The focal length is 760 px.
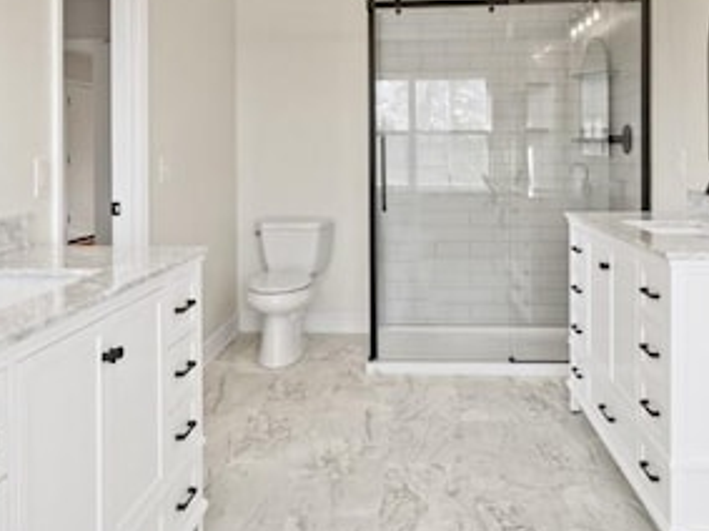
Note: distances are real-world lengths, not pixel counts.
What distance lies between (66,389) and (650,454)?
1.71 metres

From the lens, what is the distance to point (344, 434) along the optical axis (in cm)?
328

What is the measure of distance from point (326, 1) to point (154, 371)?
11.4 feet

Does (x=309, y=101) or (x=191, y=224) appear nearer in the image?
(x=191, y=224)

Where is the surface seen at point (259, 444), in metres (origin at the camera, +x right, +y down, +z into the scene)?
(-0.37, 0.70, 3.19)

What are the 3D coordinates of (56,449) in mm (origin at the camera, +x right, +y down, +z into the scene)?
(-537, 325, 1457)

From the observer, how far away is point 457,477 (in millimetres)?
2850

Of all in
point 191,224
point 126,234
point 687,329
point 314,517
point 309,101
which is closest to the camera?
point 687,329

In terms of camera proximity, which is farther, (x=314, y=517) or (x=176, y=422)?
(x=314, y=517)

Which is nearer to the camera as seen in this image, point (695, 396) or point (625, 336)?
point (695, 396)

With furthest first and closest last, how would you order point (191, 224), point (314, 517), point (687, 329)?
point (191, 224) > point (314, 517) > point (687, 329)

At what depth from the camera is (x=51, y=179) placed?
2.47 meters

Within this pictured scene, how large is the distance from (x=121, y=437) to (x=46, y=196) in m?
1.03

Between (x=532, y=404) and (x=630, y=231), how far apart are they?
115cm

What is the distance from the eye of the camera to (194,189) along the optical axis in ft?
13.4

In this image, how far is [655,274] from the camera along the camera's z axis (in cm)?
224

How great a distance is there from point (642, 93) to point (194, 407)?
288 cm

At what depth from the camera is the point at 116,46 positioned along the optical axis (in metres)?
3.27

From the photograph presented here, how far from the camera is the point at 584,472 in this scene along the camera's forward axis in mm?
2887

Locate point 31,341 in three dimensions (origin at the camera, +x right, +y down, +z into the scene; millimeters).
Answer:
(-547, 122, 1347)

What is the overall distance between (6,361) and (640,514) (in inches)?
81.2

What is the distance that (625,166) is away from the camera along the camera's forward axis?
4.11 meters

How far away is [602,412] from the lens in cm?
295
